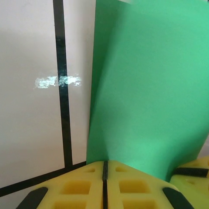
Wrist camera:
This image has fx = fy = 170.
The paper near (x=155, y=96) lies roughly 0.05 meters from the fingertips.
